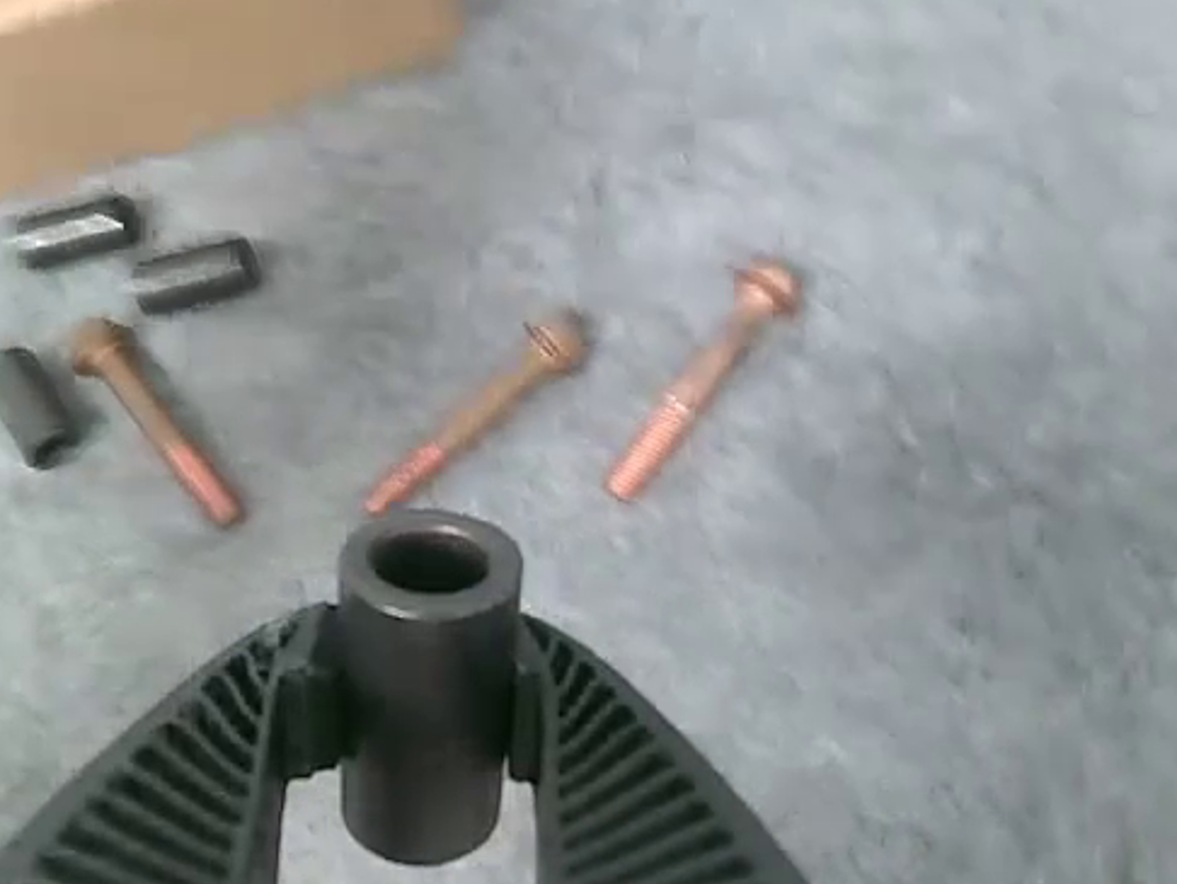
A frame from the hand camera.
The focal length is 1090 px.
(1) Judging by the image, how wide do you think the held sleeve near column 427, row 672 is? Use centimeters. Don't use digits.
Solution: Two centimetres.
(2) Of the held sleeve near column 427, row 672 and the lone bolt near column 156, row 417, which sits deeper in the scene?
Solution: The lone bolt.
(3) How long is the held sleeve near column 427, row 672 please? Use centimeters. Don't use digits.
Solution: Four centimetres.
